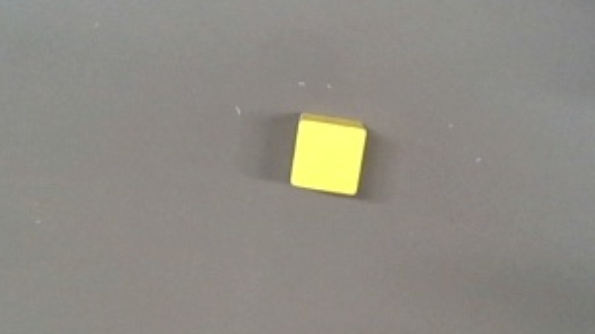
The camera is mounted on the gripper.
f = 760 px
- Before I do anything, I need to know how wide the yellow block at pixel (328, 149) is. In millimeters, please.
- Maybe 50 mm.
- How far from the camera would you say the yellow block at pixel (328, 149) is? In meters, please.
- 0.559 m.
